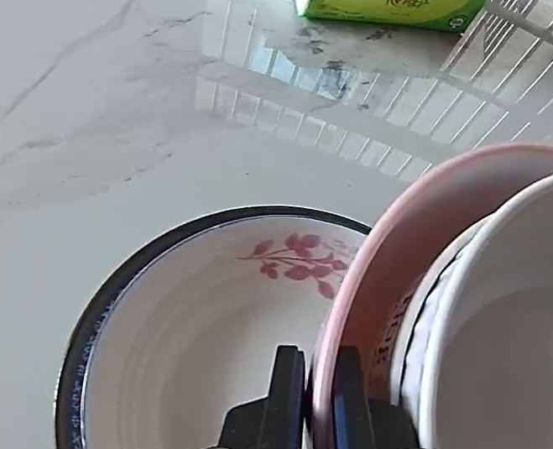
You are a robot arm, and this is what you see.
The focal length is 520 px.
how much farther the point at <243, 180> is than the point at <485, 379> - 13.4 centimeters
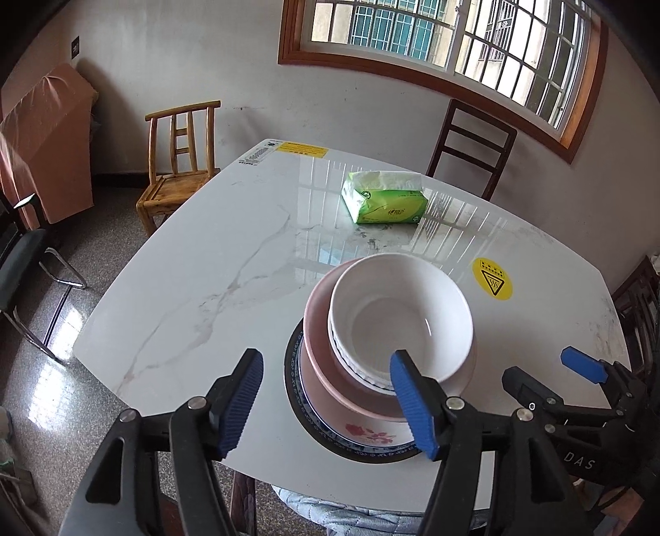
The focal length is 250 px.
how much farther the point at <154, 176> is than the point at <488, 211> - 43.1 centimeters
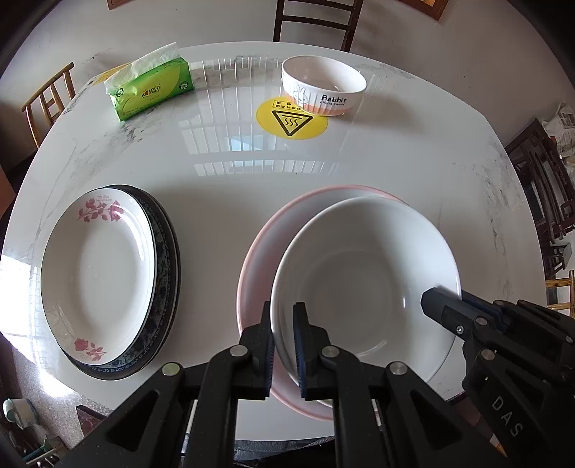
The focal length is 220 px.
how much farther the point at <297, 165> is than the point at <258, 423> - 8.1 centimeters
